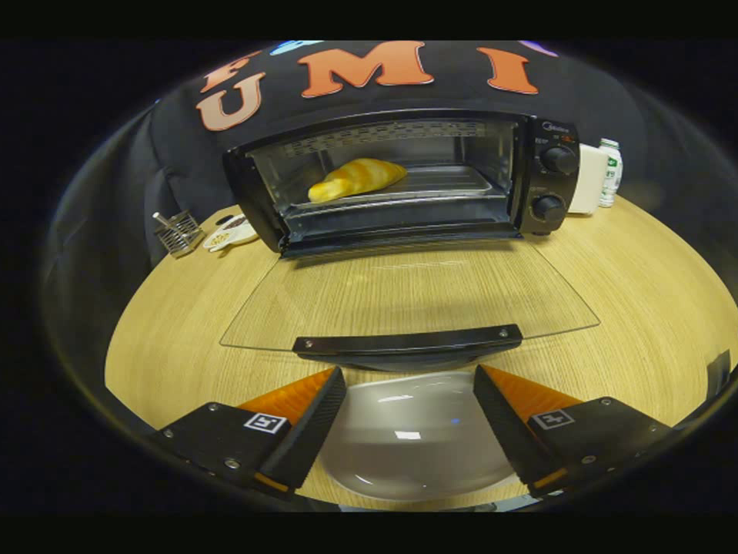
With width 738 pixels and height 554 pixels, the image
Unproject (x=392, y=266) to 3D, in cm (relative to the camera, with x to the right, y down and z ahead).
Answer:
(2.5, -1.3, 27.1)

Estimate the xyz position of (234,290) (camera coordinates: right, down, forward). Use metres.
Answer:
(-0.185, 0.019, 0.310)

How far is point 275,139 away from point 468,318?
26.3 centimetres

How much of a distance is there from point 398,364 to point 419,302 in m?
0.083

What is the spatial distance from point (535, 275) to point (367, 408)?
211 mm

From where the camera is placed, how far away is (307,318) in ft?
0.784

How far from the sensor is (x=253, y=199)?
0.241m

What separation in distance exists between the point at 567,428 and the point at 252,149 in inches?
12.64

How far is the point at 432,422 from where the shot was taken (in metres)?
0.130

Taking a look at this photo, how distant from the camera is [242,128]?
59.4cm

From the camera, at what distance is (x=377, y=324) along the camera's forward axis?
0.702ft

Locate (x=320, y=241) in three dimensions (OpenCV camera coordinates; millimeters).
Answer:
(-57, -47, 285)

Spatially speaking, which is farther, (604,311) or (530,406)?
(604,311)

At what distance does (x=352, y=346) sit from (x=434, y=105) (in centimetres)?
24.3

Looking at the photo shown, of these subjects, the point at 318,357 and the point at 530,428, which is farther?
the point at 318,357

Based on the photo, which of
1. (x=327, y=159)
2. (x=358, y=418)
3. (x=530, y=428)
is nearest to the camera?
(x=530, y=428)

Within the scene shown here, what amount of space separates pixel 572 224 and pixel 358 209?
0.991 ft

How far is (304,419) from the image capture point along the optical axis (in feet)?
0.293

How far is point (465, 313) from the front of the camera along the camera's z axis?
201 mm

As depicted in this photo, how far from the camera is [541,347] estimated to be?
0.517 feet

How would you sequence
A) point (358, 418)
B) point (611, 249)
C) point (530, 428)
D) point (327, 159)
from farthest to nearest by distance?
point (327, 159)
point (611, 249)
point (358, 418)
point (530, 428)

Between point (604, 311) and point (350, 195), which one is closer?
point (604, 311)

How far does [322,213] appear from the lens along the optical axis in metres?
0.275
